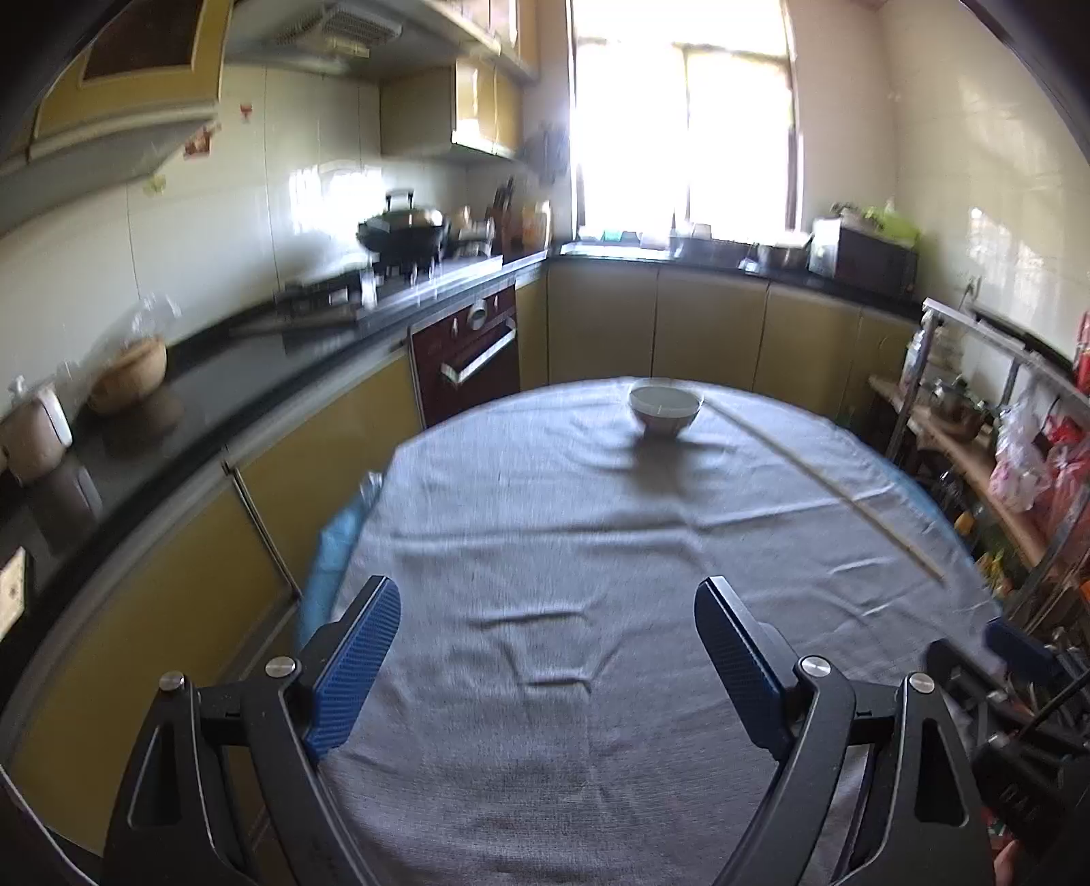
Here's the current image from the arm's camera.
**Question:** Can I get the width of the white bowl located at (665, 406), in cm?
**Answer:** 10.3

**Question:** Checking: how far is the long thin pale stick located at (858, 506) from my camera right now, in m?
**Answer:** 0.466

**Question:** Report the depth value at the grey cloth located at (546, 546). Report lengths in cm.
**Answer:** 44.4

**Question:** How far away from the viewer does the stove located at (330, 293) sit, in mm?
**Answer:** 787

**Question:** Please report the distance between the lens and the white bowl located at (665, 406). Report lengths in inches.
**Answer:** 25.2

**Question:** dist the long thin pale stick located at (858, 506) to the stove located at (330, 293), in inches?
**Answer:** 42.1

